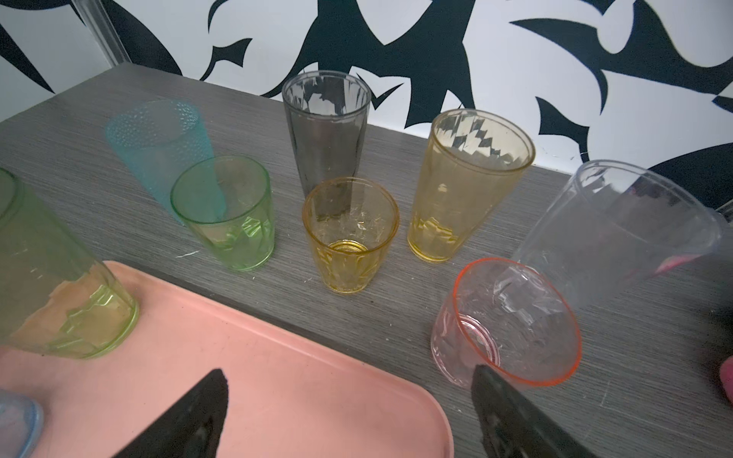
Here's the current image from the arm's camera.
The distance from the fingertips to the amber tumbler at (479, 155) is 23.9 cm.
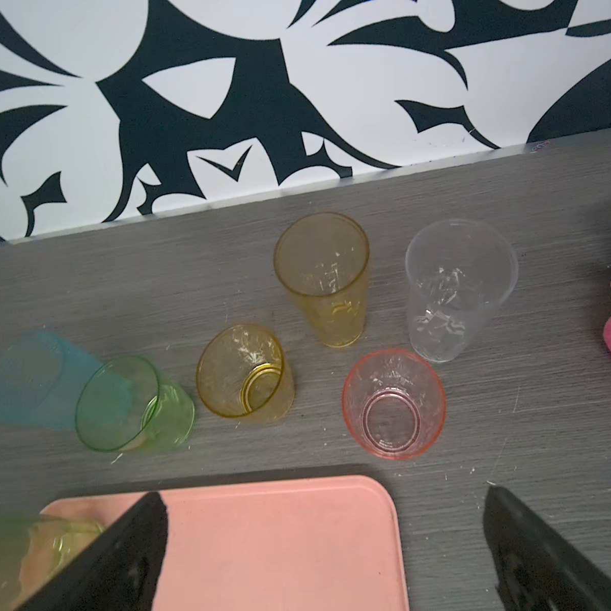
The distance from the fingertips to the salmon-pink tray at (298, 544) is 28.0 cm.
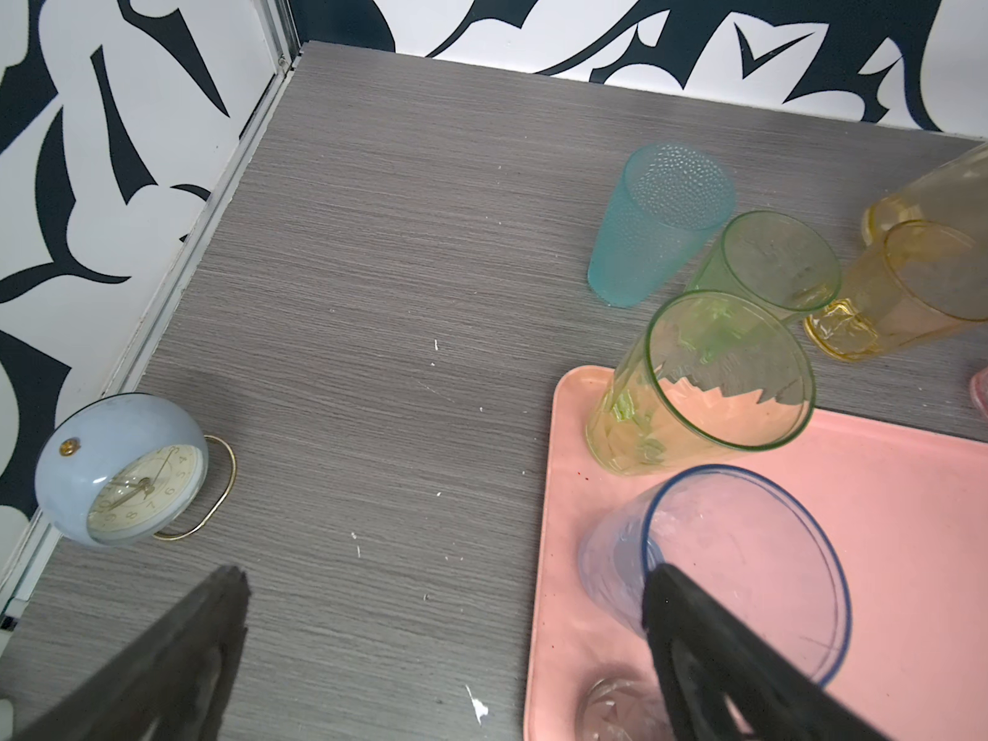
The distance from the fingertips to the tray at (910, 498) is 43.4 cm.
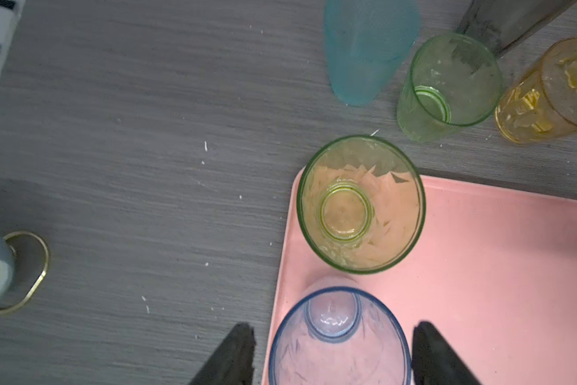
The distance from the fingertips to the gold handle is 38.8 cm.
